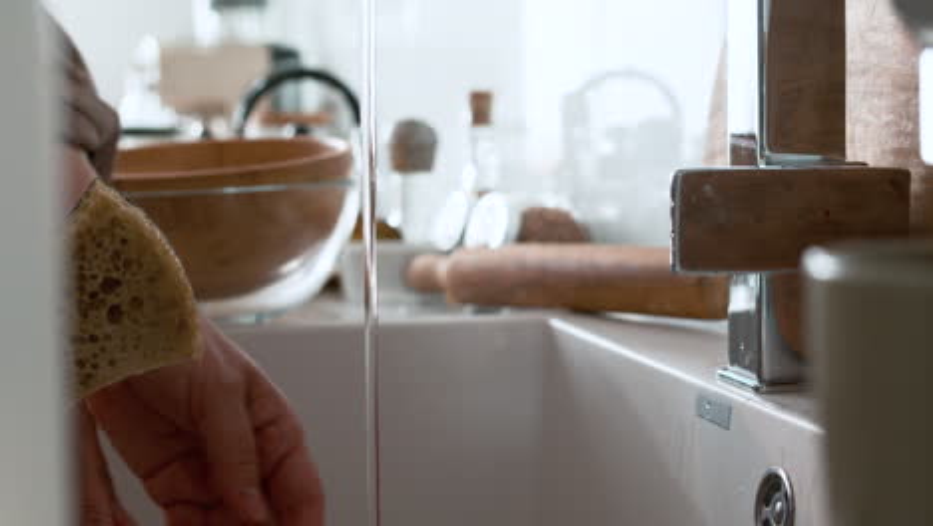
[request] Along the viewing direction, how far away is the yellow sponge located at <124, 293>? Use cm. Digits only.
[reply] 95.5
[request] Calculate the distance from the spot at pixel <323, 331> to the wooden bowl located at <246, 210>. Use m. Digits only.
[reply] 0.129
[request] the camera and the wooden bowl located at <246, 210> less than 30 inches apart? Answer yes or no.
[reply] No
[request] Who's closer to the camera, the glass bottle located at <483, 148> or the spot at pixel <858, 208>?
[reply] spot at pixel <858, 208>
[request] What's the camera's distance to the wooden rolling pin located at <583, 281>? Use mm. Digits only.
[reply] 1554
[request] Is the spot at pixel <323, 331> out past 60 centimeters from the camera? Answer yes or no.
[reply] Yes
